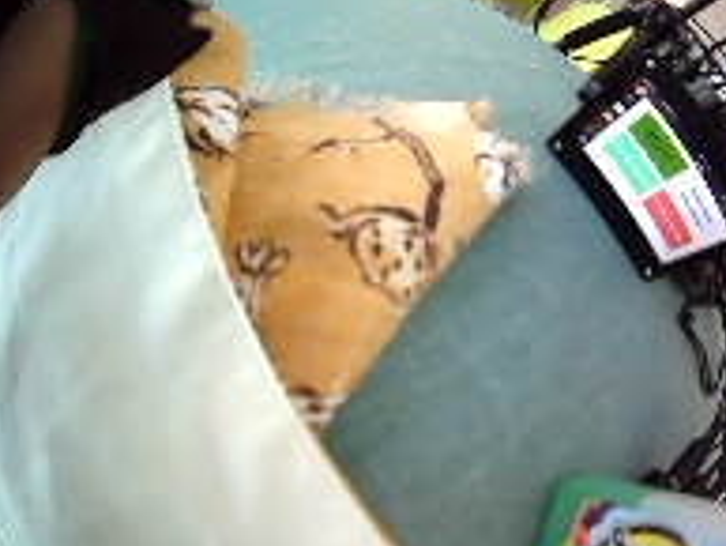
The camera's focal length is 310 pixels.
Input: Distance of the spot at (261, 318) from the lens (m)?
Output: About 0.095 m from the camera.
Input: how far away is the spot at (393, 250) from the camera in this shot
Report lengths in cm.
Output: It's about 10.7 cm away.
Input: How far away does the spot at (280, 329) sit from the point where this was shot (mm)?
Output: Roughly 93 mm from the viewpoint.
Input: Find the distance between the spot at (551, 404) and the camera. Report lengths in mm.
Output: Roughly 121 mm.
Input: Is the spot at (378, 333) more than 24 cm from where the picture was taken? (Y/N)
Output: N
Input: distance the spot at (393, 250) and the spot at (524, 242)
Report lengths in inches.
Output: Straight line: 3.5 in.
